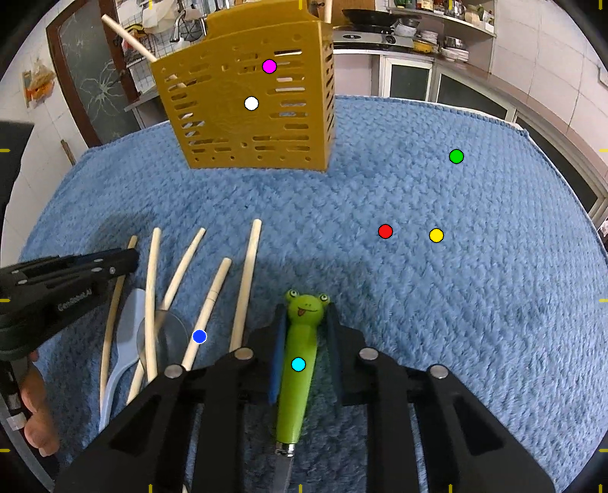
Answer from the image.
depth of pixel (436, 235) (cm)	15.1
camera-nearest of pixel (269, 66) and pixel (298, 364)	pixel (298, 364)
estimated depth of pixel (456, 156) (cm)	20.9
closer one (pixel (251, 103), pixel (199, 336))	pixel (199, 336)
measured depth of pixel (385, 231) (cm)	15.7
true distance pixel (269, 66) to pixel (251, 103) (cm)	3.6
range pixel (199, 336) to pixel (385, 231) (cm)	13.9
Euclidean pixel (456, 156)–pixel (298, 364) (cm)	25.9
